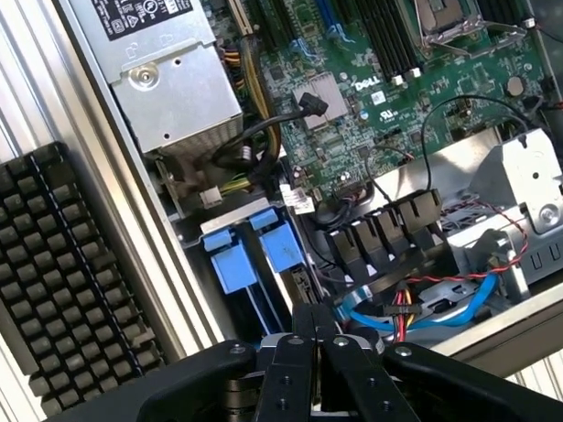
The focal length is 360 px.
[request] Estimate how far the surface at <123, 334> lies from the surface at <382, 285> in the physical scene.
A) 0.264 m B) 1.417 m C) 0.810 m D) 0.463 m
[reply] A
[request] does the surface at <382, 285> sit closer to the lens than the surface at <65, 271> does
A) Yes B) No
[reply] A
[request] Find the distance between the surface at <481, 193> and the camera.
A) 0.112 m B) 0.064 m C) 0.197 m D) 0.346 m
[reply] D
